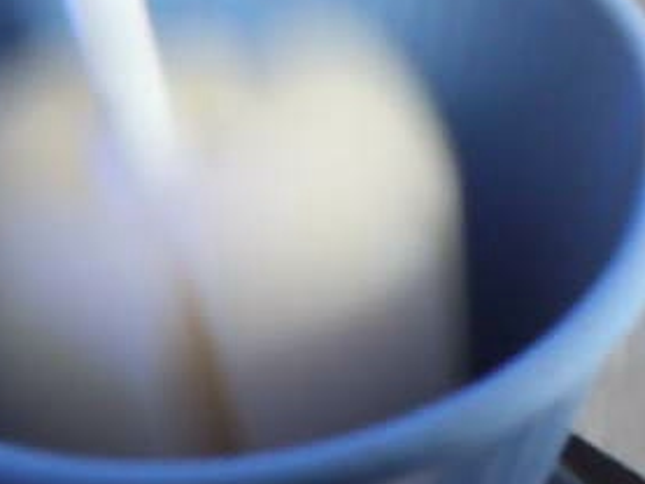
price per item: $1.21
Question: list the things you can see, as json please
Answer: ["blue container", "blurry pale object", "thin white stick-like object", "dark object at the bottom right corner"]

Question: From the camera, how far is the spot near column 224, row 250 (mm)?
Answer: The camera is 112 mm from the spot near column 224, row 250.

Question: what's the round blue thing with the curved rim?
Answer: it looks like an open container, maybe a cup or a bucket.

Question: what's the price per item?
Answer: the price is $1.21 per item.

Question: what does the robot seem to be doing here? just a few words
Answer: reaching into a container

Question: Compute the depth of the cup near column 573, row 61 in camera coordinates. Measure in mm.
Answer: I'd say 93 mm.

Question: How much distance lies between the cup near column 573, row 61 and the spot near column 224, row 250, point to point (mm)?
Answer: About 41 mm.

